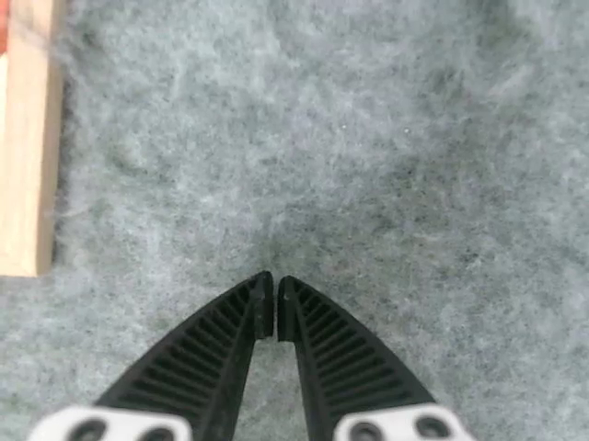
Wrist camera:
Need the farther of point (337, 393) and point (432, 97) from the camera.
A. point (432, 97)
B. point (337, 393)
A
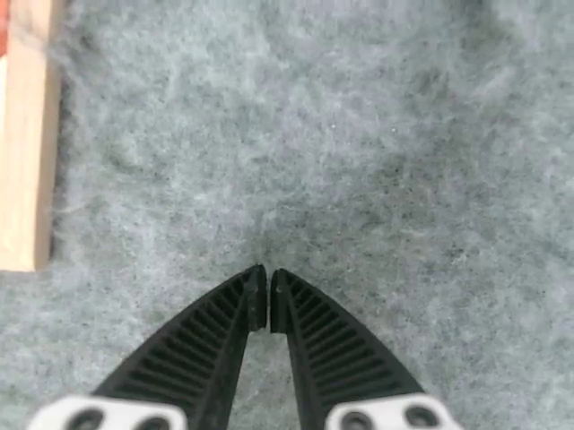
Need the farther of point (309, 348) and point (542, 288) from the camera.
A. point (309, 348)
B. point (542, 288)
B
